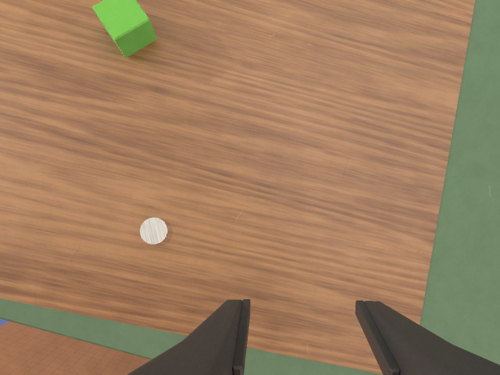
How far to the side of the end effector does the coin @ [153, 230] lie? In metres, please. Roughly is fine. Left by 0.11 metres
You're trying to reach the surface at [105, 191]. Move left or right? Left
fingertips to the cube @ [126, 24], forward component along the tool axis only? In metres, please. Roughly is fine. 0.18 metres
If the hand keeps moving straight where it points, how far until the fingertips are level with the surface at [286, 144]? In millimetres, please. 203 millimetres
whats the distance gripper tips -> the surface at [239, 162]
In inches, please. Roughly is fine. 8 inches
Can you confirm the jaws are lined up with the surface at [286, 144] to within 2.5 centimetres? No
